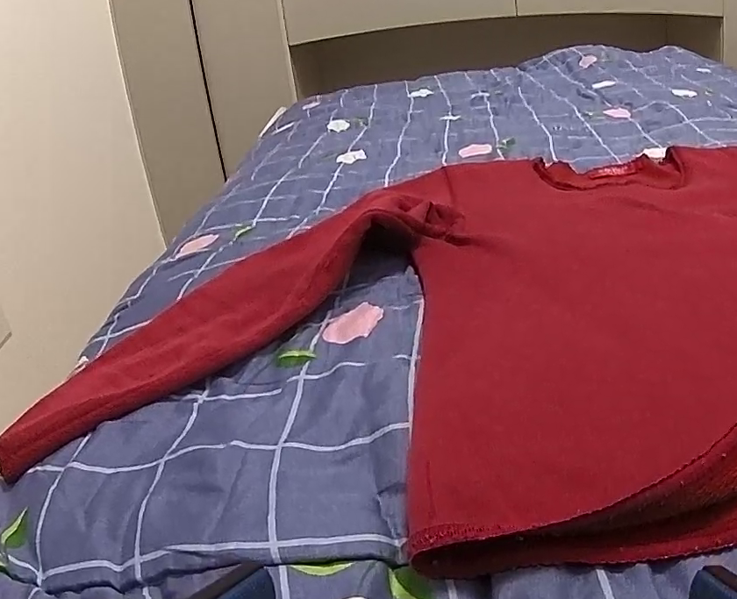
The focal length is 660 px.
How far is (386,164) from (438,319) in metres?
0.44

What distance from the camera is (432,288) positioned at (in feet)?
1.41

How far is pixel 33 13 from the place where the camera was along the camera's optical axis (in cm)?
142.0

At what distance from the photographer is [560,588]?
0.20 meters

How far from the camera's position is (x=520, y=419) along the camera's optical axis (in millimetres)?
282

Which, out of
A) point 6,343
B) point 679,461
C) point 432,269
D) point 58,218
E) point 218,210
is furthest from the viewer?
point 58,218

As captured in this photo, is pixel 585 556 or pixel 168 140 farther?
pixel 168 140

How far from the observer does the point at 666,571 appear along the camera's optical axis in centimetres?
20.1

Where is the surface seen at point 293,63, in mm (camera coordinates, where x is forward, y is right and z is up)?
(1917, -248, 728)

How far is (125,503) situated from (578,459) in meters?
0.21

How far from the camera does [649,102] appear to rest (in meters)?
0.95

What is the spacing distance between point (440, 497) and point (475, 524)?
0.074ft

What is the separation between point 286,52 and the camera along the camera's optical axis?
188.2 cm

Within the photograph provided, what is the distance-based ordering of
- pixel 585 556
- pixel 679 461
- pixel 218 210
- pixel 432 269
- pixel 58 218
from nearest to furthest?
pixel 585 556, pixel 679 461, pixel 432 269, pixel 218 210, pixel 58 218

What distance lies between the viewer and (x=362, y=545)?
0.24 metres

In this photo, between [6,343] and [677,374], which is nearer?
[677,374]

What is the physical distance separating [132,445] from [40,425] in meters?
0.07

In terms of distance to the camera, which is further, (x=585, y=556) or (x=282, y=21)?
(x=282, y=21)

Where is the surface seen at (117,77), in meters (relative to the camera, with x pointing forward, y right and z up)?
(1.874, -0.804, 0.715)

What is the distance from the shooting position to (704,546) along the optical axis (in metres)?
0.20

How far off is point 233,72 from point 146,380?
1.72 metres

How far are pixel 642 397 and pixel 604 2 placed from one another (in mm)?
1832

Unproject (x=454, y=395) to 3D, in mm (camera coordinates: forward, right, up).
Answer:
(310, 41, -46)
